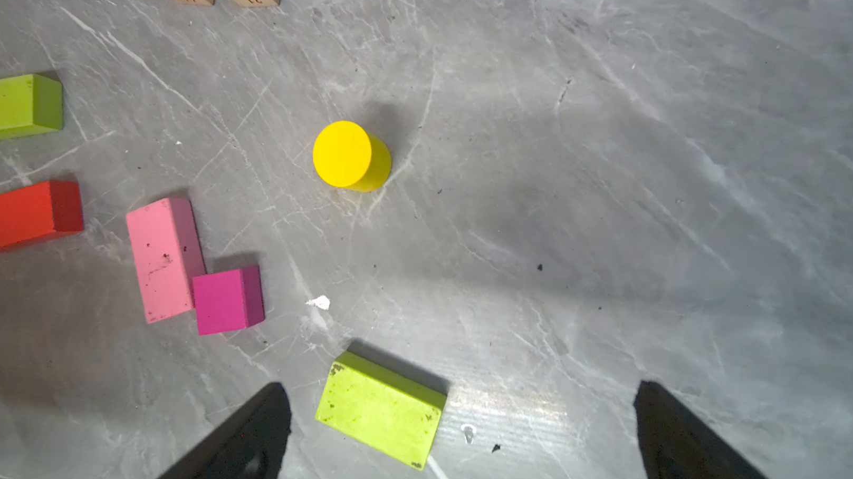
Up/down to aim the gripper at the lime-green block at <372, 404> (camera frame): down
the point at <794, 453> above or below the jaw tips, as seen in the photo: below
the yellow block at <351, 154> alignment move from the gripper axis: 0.05 m left, 0.03 m up
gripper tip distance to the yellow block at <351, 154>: 0.11 m
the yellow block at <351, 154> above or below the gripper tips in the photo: above
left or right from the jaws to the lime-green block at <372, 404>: left
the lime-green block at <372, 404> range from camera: 0.18 m
